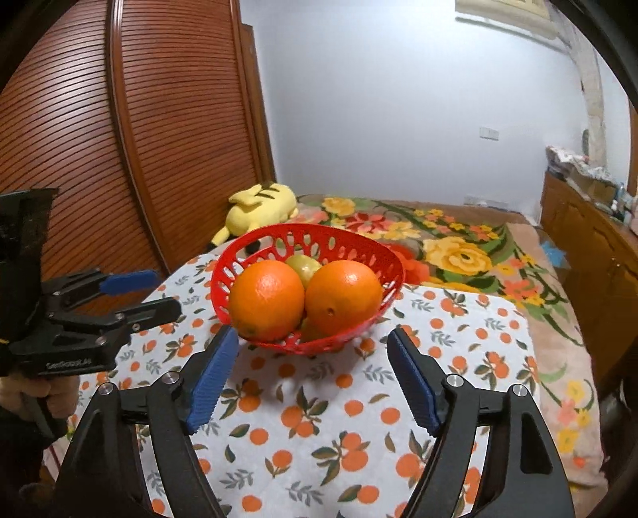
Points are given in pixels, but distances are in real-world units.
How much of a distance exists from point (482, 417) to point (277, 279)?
0.651ft

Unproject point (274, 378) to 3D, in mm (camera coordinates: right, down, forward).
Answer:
(-46, 141, 276)

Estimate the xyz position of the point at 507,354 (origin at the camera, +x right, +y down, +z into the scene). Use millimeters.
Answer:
(265, 123, 240)

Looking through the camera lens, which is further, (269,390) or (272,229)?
(272,229)

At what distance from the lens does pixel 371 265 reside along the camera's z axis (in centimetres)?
35.0

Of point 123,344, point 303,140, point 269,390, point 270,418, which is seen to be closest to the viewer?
point 123,344

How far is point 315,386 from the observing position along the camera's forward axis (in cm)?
26.2

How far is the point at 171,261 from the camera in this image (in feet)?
2.793

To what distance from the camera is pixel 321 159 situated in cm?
211.5

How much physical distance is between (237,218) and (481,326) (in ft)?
3.177

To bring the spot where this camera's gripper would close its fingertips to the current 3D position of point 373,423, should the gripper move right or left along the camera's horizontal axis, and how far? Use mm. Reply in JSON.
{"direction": "right", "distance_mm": 63}

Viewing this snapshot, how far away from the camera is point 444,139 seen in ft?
5.139

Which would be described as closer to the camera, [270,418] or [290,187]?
[270,418]

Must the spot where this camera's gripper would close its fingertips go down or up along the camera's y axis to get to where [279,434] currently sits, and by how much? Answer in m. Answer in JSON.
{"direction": "down", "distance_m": 0.145}

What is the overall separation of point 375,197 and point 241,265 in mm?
1993

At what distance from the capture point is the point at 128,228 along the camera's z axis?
68.8 cm

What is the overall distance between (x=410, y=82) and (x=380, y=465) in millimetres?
2134

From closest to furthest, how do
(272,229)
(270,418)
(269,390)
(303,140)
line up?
1. (270,418)
2. (269,390)
3. (272,229)
4. (303,140)

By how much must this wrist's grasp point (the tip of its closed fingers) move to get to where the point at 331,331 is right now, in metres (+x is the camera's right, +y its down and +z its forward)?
(0.016, 0.028, 0.099)

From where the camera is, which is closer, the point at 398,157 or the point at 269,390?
the point at 269,390

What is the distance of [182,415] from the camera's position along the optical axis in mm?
62

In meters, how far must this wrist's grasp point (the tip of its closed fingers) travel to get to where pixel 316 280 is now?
0.112

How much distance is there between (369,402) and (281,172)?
2413 millimetres

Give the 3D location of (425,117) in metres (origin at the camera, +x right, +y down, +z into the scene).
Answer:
(0.884, -1.153, 1.531)

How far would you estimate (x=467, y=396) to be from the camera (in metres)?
0.064

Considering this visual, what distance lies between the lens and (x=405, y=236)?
104.5 cm

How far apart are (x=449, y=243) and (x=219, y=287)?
0.986m
